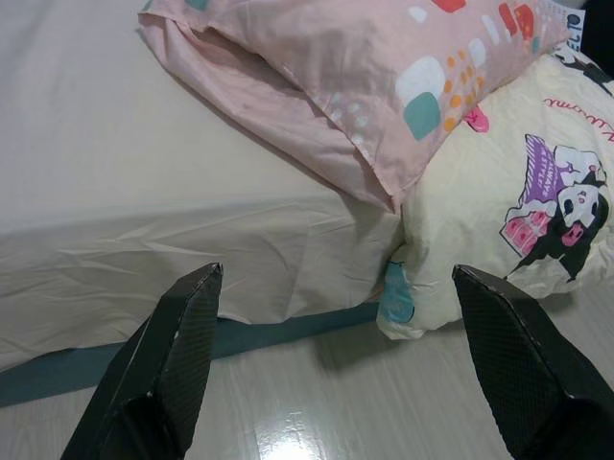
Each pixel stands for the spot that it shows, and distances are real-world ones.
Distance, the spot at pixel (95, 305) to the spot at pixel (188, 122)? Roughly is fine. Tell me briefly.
Just about 0.24 m.
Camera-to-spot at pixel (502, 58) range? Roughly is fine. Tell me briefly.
Depth: 0.56 m.
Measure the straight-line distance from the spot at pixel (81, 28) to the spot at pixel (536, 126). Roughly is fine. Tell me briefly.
Looks like 0.70 m.
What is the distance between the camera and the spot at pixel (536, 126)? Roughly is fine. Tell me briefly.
0.61 m or so.
